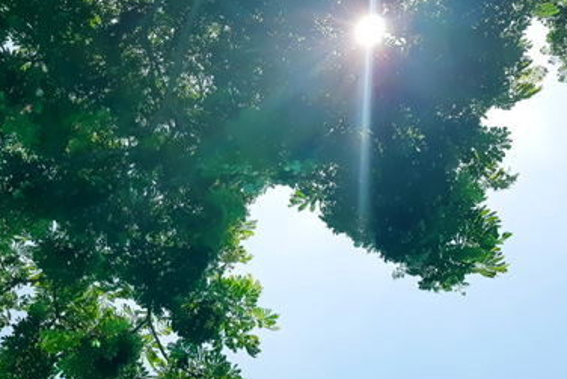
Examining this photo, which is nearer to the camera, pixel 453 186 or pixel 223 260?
pixel 453 186

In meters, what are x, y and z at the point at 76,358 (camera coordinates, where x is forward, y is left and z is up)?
(9.45, 3.86, -3.14)

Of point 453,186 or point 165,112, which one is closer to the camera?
point 453,186

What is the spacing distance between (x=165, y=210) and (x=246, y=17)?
4.22 meters

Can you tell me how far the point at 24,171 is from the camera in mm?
9190

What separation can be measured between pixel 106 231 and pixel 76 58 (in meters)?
3.28

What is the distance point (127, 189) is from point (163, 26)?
13.6 feet

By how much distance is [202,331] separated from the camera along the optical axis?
10.0m

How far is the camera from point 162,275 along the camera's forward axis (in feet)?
32.8

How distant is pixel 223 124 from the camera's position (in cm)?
1027

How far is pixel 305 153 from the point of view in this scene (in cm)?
954

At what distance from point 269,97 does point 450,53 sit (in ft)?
10.6

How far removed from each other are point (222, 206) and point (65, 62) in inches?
153

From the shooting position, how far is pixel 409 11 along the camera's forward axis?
9933mm

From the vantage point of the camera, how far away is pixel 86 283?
1033 centimetres

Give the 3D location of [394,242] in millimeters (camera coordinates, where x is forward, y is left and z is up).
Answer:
(9217, -1890, -919)

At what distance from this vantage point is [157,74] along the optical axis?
12051 millimetres

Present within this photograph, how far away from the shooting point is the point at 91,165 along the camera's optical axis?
380 inches

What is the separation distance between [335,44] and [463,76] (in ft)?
8.12

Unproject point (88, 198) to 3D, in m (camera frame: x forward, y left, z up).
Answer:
(9.38, 3.54, -0.17)
